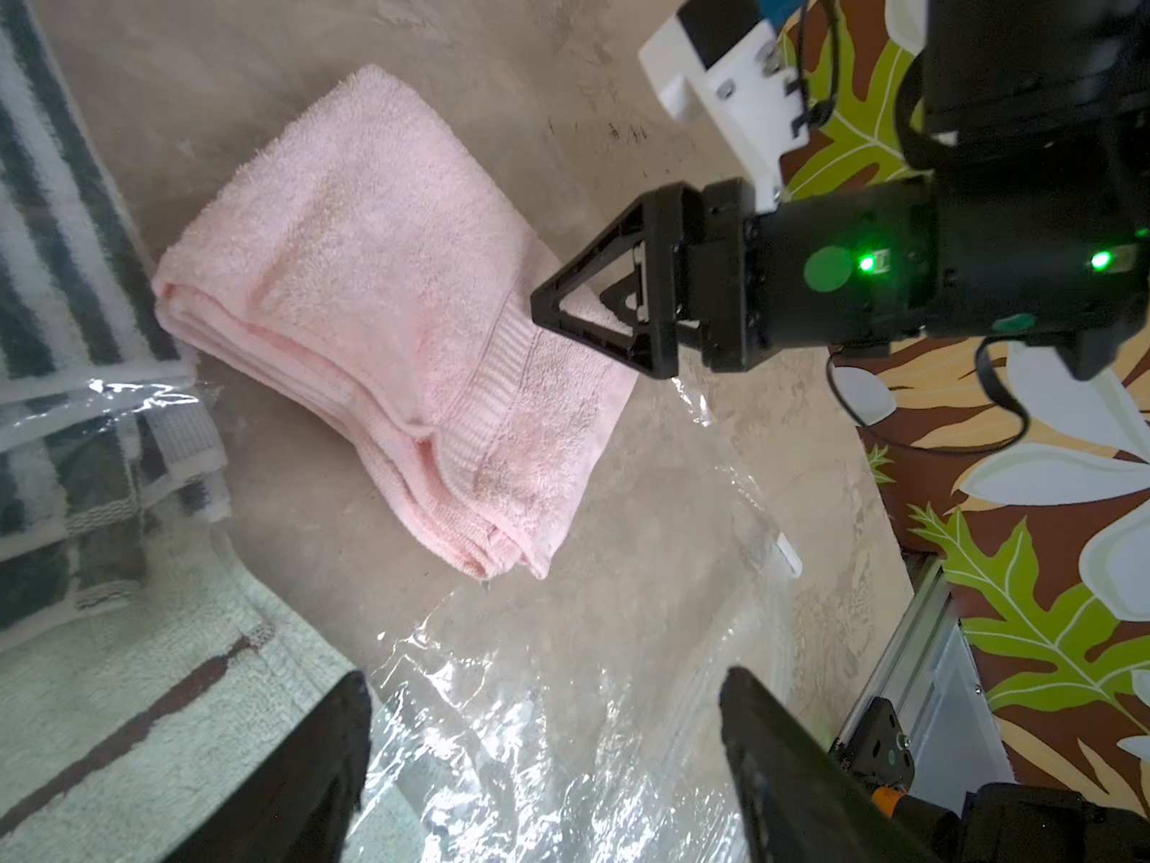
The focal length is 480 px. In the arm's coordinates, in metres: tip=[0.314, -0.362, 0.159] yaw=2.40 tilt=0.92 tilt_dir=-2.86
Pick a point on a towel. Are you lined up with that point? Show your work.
Towel: at (391, 322)
Where the gripper would land if lowered straight down: (370, 628)
Gap right in the picture ≈ -0.013 m (measured in the arm's xy plane; from this camera angle, the point appears right of the landing spot)
Gap up in the picture ≈ 0.115 m
Picture right, in the arm's axes = (cos(yaw), sin(yaw)) = (cos(2.40), sin(2.40)) = (-0.737, 0.675)
Picture up, in the arm's axes = (-sin(yaw), cos(yaw)) = (-0.675, -0.737)
Move = gap right × picture right + gap up × picture up = -0.013 × (-0.737, 0.675) + 0.115 × (-0.675, -0.737) = (-0.068, -0.094) m
Target = tip + move = (0.314, -0.362) + (-0.068, -0.094) = (0.246, -0.456) m
Distance to move = √((-0.068)² + (-0.094)²) = 0.116 m
Lined up (within 0.02 m)? 0.116 ≥ 0.02, so no
